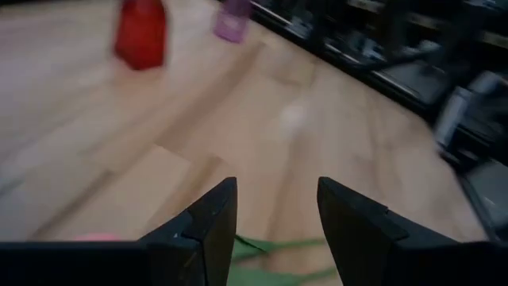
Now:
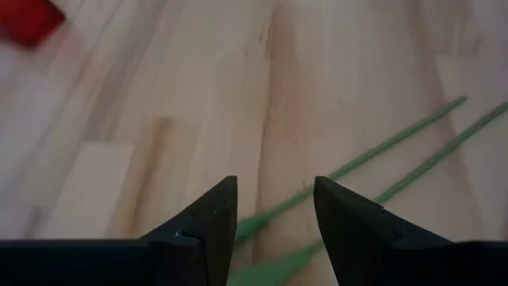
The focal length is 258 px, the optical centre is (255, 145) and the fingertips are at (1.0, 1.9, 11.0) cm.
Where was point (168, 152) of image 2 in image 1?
[214, 177]
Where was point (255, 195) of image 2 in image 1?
[269, 226]
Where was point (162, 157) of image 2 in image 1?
[209, 179]
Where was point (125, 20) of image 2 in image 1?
[205, 85]
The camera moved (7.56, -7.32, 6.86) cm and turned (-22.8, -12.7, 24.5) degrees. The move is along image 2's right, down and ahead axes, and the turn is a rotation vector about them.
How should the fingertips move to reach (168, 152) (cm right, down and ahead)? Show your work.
In image 1: (214, 177)
Lens distortion: small
Corrected for the turn = (214, 177) rotated by (22.8, 12.7, -24.5) degrees = (265, 77)
Disparity in x = 265 - 168 = 97 px
Pixels from centre = 265 - 255 = 10 px
Depth = (focal length * move right - pixels from centre * move ahead) / disparity = (258 * 7.56 - 10 * 6.86) / 97 = (1950.48 - 68.6) / 97 = 1881.88 / 97 = 19.4 cm
Right of the camera = (x - centre x) * depth / focal length = (168 - 255) * 19.4 / 258 = -6.5 cm
Down from the camera = (y - centre y) * depth / focal length = (152 - 145) * 19.4 / 258 = 0.5 cm
Offset = (right, down, depth) - fingertips = (-6.5, 0.5, 19.4) - (1.0, 1.9, 11.0) = (-7.5, -1.4, 8.4) cm
Between the fingers? no
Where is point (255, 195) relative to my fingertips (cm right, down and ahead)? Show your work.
In image 1: (269, 226)
Lens distortion: small
Corrected for the turn = (269, 226) rotated by (22.8, 12.7, -24.5) degrees = (337, 99)
Disparity in y = 99 - 195 = -96 px
Pixels from centre = 99 - 145 = -46 px
Depth = (focal length * move down - pixels from centre * move ahead) / disparity = (258 * (-7.32) - (-46) * 6.86) / (-96) = (-1888.56 - (-315.56)) / (-96) = -1573 / (-96) = 16.4 cm
Right of the camera = (x - centre x) * depth / focal length = (255 - 255) * 16.4 / 258 = 0.0 cm
Down from the camera = (y - centre y) * depth / focal length = (195 - 145) * 16.4 / 258 = 3.2 cm
Offset = (right, down, depth) - fingertips = (0.0, 3.2, 16.4) - (1.0, 1.9, 11.0) = (-1.0, 1.3, 5.4) cm
Between the fingers? no
